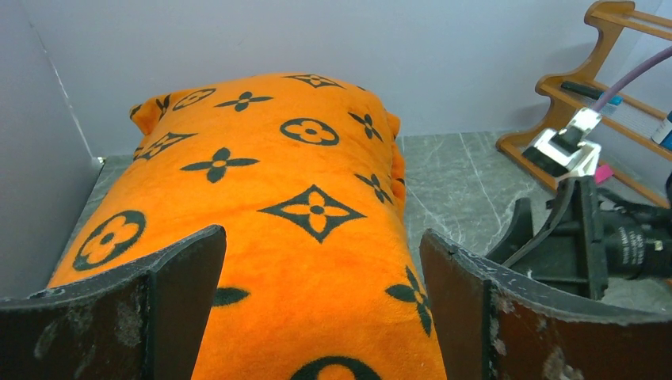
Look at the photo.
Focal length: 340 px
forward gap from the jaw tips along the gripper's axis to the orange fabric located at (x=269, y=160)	5.4 in
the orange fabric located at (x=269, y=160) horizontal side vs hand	left
